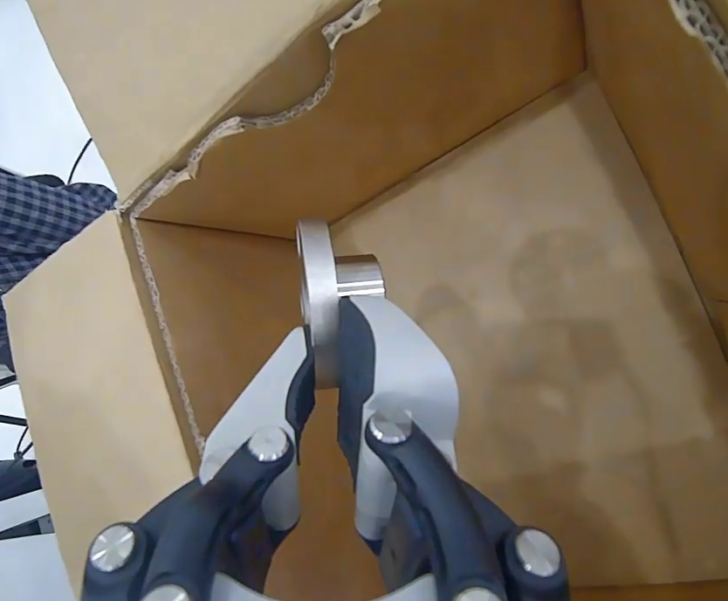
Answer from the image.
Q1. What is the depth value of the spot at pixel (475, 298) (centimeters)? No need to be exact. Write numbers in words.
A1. Twenty-eight centimetres.

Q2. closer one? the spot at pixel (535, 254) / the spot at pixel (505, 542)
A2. The spot at pixel (505, 542).

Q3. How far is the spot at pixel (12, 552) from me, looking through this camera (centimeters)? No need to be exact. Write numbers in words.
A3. Thirty-four centimetres.

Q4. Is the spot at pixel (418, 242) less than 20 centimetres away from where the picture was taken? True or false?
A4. False.

